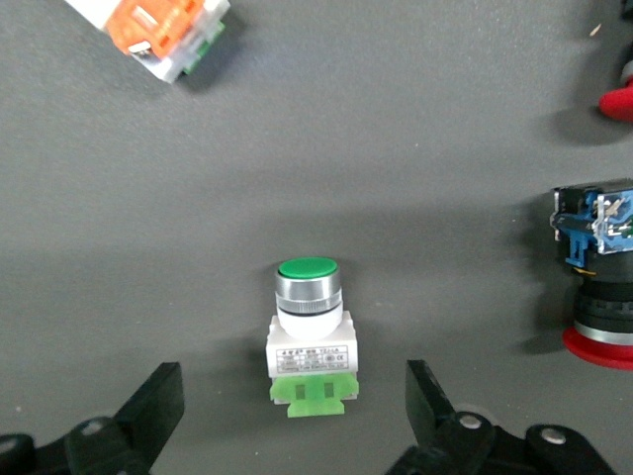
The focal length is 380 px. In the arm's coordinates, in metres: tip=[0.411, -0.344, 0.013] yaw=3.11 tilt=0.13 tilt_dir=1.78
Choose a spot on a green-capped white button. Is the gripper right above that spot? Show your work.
Green-capped white button: at (309, 337)
Spot straight below the gripper: (295, 386)
Error right in the picture ≈ 0.006 m
Error up in the picture ≈ 0.025 m
Picture right, in the arm's axes = (cos(yaw), sin(yaw)) = (cos(3.11), sin(3.11)) = (-1.000, 0.032)
Picture up, in the arm's axes = (-sin(yaw), cos(yaw)) = (-0.032, -1.000)
Move = error right * picture right + error up * picture up = 0.006 * (-1.000, 0.032) + 0.025 * (-0.032, -1.000) = (-0.007, -0.025) m
New position = tip + move = (0.411, -0.344) + (-0.007, -0.025) = (0.404, -0.369) m
Length of the move = sqrt((-0.007)^2 + (-0.025)^2) = 0.026 m
Lined up (within 0.02 m)? 0.026 >= 0.02, so no
